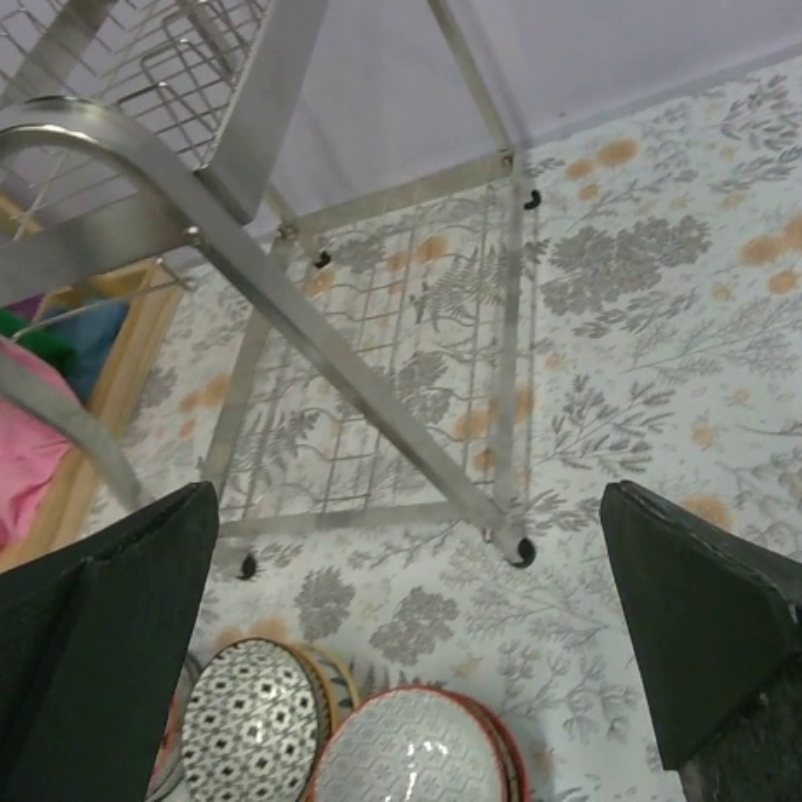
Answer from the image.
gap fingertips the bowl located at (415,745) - 0.308 metres
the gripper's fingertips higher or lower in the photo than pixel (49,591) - higher
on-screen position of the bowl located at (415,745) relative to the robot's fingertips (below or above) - below
